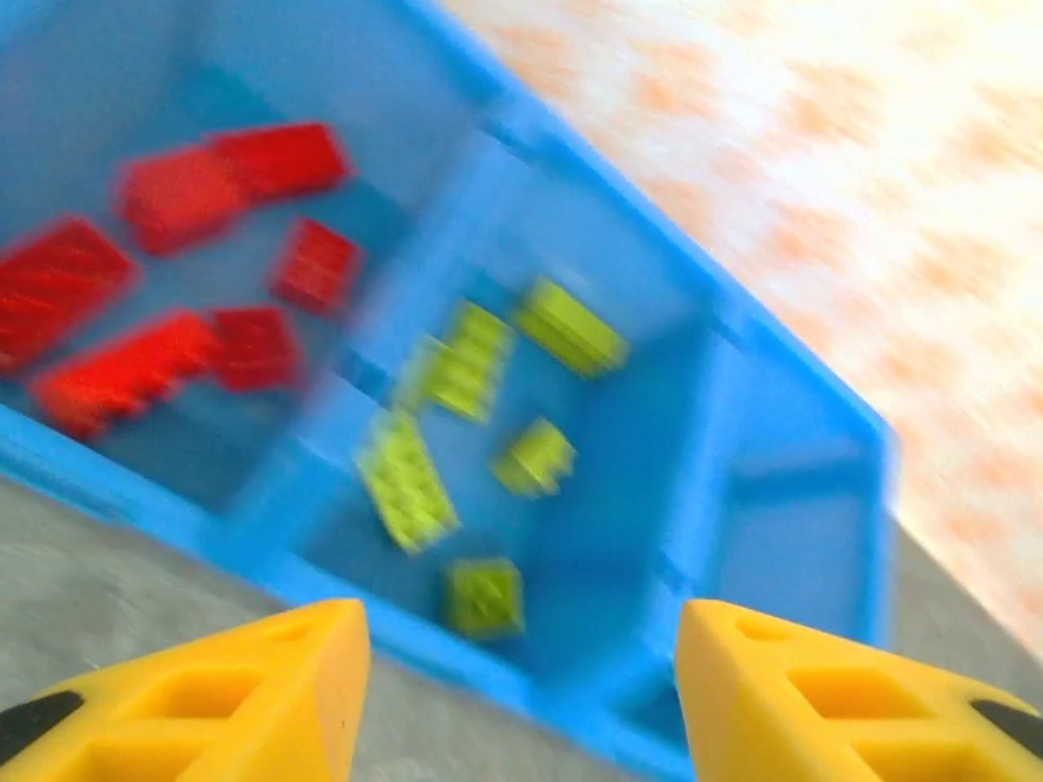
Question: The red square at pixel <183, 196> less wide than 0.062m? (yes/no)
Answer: Yes

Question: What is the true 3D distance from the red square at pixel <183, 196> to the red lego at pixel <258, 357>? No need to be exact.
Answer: 0.08m

